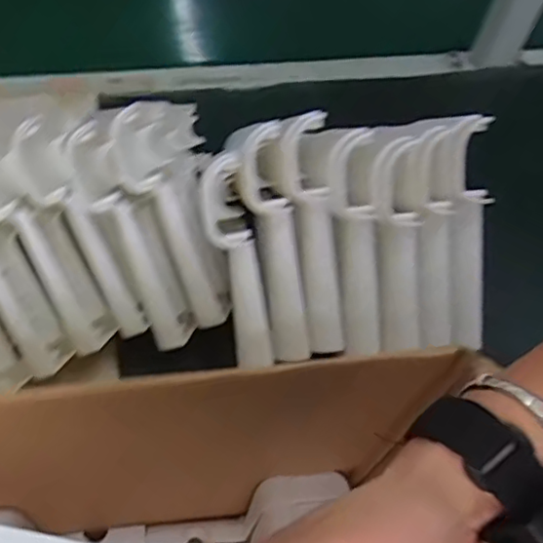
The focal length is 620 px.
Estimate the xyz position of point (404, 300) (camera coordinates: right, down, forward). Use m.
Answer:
(0.102, 0.023, 0.487)

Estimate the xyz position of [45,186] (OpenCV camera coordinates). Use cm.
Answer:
(-17.7, -6.6, 47.4)

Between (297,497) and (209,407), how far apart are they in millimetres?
208

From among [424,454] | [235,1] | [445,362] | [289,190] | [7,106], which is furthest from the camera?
[235,1]

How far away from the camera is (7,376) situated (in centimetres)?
44.8

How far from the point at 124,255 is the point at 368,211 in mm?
190

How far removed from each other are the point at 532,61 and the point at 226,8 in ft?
2.100

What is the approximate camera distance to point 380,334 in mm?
488

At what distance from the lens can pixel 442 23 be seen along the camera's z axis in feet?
3.987

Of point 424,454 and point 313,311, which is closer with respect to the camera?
point 424,454

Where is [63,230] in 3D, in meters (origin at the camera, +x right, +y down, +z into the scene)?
(-0.167, -0.033, 0.487)

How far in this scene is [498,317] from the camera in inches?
36.32

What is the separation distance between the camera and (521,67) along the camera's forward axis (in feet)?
2.769

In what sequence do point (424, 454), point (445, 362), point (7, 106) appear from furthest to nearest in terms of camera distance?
1. point (7, 106)
2. point (445, 362)
3. point (424, 454)

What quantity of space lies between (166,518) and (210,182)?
0.417 m

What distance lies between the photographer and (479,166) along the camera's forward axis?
925 millimetres

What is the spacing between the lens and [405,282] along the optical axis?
485 millimetres

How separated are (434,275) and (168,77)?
1.375ft

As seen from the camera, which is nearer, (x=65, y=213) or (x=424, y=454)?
(x=424, y=454)

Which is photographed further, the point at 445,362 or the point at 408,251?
the point at 408,251

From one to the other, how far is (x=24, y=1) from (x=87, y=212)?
2.279 ft

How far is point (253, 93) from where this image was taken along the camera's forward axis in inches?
29.02

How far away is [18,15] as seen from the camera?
999 mm
